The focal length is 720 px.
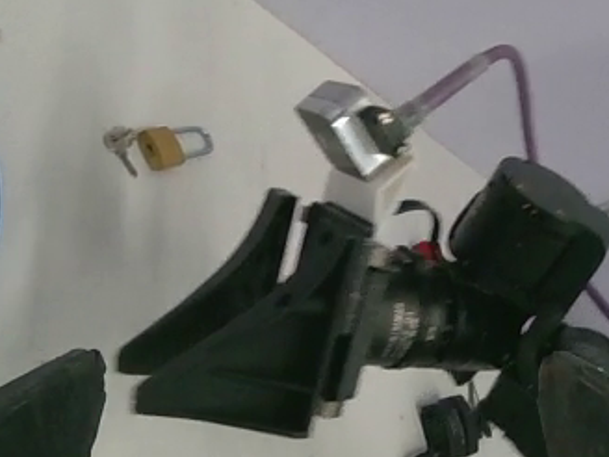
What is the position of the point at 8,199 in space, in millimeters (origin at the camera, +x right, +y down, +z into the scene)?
(-171, -16, 425)

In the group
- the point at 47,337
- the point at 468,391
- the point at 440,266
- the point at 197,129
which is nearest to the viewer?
the point at 440,266

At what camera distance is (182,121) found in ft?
1.856

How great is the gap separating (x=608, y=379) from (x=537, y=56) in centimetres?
73.8

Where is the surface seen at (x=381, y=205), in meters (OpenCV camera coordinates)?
(0.037, -0.011, 0.345)

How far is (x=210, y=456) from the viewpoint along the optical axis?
18.15 inches

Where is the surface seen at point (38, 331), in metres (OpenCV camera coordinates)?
(-0.149, 0.058, 0.406)

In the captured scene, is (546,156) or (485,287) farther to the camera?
(546,156)

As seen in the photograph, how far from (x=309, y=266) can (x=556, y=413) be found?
19.8 centimetres

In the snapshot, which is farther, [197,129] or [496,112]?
[496,112]

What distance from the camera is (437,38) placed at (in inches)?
30.24

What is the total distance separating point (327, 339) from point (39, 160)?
23.3 centimetres

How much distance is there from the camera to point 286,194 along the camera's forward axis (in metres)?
0.373

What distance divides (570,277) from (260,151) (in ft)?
1.100

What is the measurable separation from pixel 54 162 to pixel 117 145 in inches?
2.09

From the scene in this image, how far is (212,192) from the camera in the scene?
0.560 meters

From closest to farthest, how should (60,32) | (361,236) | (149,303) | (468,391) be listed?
1. (361,236)
2. (149,303)
3. (60,32)
4. (468,391)

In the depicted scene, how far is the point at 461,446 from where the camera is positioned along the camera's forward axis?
0.643m

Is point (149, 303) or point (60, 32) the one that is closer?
point (149, 303)

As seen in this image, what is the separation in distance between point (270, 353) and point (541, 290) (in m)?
0.142

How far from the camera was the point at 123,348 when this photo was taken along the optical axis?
34.9 cm

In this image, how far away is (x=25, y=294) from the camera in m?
0.409

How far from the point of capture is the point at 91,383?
0.468ft
